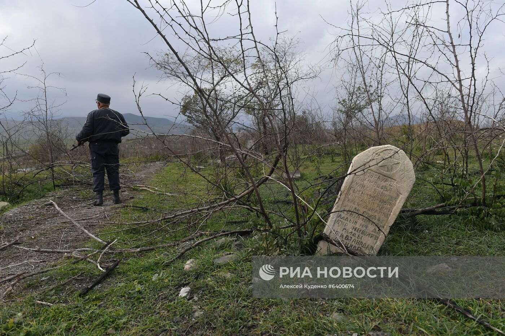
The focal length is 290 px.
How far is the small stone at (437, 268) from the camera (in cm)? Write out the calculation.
Edge pixels: (426, 270), (451, 267)
Physical size ≈ 20.9 cm
Size in pixels = √((451 - 426)² + (270 - 267)²) = 25 px
Depth = focal length × physical size / size in pixels = 290 × 20.9 / 25 = 242.4 cm
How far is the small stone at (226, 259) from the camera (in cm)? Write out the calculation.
Edge pixels: (214, 263), (239, 255)
Physical size ≈ 25.3 cm
Size in pixels = √((239 - 214)² + (263 - 255)²) = 26 px
Depth = focal length × physical size / size in pixels = 290 × 25.3 / 26 = 282.2 cm
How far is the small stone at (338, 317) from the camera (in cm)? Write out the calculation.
Edge pixels: (330, 316), (346, 319)
Physical size ≈ 11.0 cm
Size in pixels = √((346 - 330)² + (319 - 316)²) = 16 px
Depth = focal length × physical size / size in pixels = 290 × 11.0 / 16 = 199.4 cm
